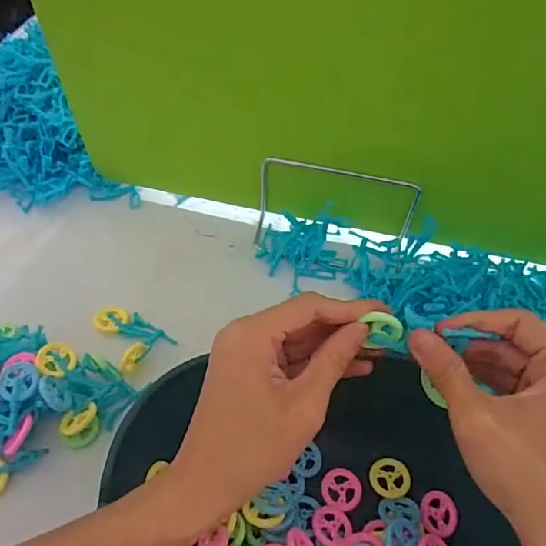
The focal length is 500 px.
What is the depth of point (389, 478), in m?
0.374
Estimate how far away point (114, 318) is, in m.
0.447
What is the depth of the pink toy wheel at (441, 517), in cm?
35.5
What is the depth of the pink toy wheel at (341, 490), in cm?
37.3
